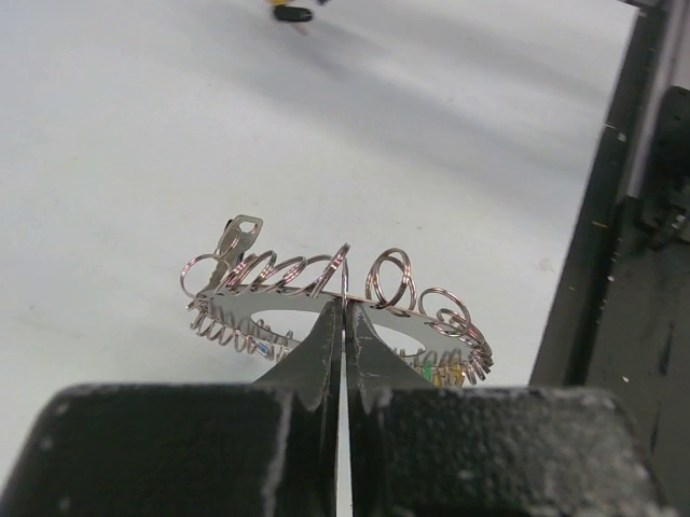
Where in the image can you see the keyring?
[274, 274]

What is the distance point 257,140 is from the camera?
0.434 m

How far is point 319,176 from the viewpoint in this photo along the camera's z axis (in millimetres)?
419

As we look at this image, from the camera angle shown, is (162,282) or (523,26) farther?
(523,26)

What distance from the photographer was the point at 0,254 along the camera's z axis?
37.1cm

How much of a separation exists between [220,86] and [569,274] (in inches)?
16.12

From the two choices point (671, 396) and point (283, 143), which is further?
point (283, 143)

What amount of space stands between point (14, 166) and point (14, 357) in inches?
7.59

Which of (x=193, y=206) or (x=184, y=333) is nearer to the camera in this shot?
(x=184, y=333)

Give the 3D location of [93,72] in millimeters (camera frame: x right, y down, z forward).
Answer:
(-282, -209, 459)

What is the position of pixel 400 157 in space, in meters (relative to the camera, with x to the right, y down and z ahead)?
(0.053, -0.107, 0.432)

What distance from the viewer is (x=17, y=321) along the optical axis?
1.142 feet

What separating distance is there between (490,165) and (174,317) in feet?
1.110

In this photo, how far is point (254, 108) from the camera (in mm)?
450

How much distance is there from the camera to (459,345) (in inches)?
7.79

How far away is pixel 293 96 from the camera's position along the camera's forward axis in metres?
0.459

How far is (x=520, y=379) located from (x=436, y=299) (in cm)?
9.5

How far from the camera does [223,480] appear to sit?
1.21 inches
